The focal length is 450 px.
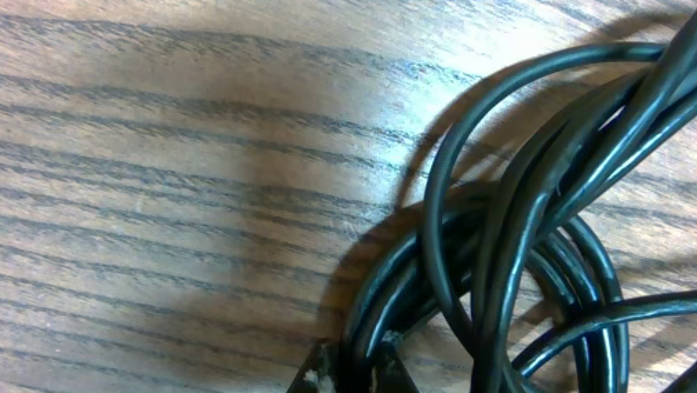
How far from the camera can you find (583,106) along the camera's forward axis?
8.3 cm

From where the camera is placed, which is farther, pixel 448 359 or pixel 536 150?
pixel 448 359

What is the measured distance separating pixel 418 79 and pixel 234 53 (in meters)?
0.04

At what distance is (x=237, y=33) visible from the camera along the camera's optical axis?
0.324 ft

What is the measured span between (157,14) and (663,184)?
4.89 inches

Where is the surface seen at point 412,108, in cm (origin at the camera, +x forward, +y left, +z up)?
(10.2, -1.5, 2.0)

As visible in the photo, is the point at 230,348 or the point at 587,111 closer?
the point at 587,111

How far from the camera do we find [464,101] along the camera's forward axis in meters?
0.10

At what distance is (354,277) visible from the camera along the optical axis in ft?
0.34

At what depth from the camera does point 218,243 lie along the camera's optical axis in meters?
0.10

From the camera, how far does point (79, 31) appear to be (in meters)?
0.10

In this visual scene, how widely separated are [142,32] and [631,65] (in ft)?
0.37

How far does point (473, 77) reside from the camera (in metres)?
0.10

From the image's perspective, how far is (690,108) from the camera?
0.08 meters

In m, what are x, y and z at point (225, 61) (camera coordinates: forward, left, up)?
(0.099, 0.027, 0.029)

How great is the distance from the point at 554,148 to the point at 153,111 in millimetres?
82

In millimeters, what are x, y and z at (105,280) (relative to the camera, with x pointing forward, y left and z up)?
(100, 54, -19)

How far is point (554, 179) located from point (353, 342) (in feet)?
0.16

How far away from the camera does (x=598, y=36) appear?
0.10m

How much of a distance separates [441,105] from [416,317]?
0.05 meters
